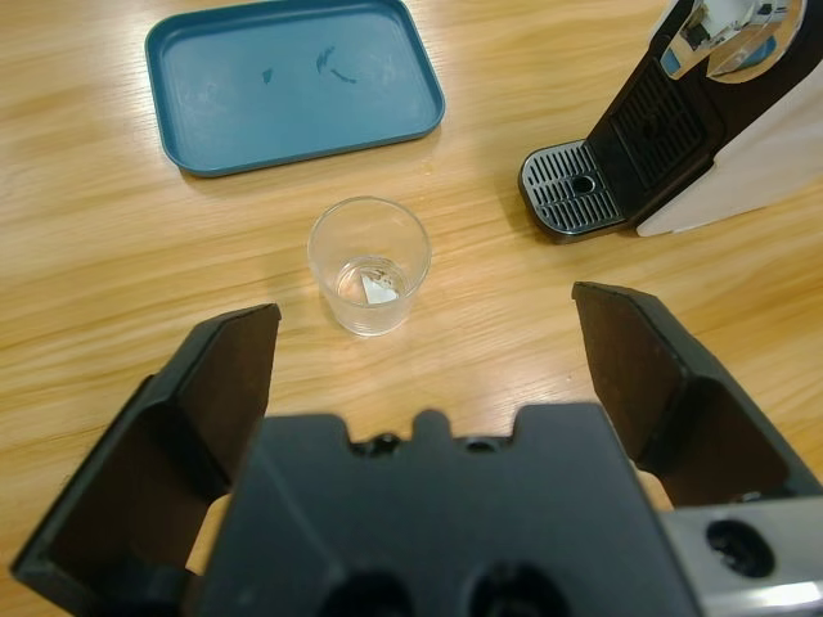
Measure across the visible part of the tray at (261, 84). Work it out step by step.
Real span ≈ 24.2 cm
Edges: (154, 103), (425, 53)
Apparent span = √((425 - 154)² + (103 - 53)²) = 276 px
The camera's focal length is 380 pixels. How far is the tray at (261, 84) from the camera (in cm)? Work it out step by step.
Distance from the camera = focal length · real span / apparent span = 380 · 24.2 / 276 = 33.3 cm
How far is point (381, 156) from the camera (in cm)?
33.6
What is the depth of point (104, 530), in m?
0.06
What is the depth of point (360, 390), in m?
0.28
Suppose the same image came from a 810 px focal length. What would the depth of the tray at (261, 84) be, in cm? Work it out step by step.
Distance from the camera = focal length · real span / apparent span = 810 · 24.2 / 276 = 71.0 cm
